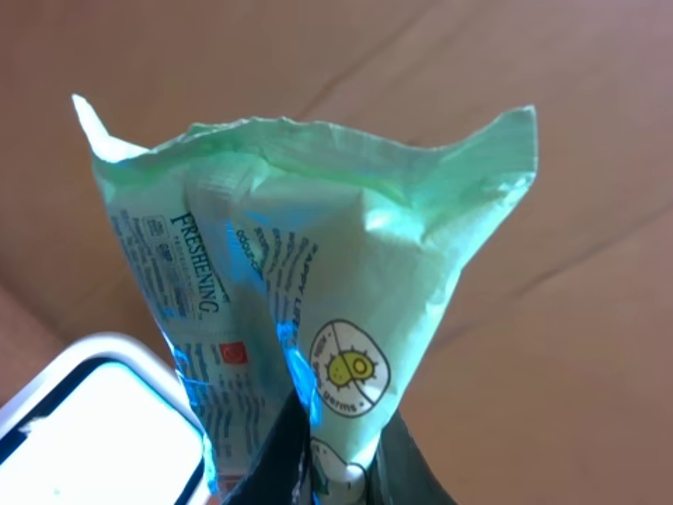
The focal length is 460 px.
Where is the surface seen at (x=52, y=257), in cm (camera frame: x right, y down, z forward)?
(-16.8, 0.3, 26.9)

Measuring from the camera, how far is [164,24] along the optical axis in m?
0.216

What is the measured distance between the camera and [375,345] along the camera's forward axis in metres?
0.065

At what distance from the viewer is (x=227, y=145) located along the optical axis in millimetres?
75

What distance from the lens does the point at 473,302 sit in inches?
9.67

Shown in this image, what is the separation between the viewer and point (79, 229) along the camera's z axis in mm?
260

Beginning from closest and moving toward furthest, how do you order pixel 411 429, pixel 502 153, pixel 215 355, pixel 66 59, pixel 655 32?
pixel 502 153, pixel 215 355, pixel 655 32, pixel 66 59, pixel 411 429

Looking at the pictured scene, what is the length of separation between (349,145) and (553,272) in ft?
0.659

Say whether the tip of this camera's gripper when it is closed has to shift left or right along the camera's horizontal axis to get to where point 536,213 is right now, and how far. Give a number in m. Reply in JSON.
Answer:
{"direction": "right", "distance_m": 0.099}

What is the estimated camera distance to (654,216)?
218mm

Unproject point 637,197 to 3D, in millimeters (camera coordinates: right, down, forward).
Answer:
(144, -27, 216)

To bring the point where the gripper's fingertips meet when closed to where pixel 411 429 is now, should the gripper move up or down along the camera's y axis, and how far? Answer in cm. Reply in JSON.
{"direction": "down", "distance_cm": 7.5}

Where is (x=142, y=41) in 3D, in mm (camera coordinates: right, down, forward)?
(-95, -103, 220)

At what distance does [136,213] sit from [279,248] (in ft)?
0.099

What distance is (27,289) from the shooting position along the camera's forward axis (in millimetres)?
278

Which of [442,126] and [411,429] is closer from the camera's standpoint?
[442,126]

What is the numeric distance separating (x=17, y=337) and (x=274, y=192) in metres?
0.264

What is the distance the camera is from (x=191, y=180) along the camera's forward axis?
76 millimetres

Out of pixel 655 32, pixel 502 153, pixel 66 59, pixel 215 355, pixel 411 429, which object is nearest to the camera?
pixel 502 153

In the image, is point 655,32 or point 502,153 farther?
point 655,32

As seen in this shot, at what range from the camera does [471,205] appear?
6.3cm

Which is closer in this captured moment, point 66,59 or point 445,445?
point 66,59

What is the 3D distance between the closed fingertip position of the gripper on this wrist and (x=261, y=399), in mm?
18

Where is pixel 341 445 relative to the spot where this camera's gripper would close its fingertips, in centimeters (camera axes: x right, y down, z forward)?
(0.0, -0.4, -2.3)

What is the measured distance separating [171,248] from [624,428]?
28.5cm

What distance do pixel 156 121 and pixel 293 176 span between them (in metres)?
0.191

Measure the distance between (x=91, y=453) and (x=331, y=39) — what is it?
201mm
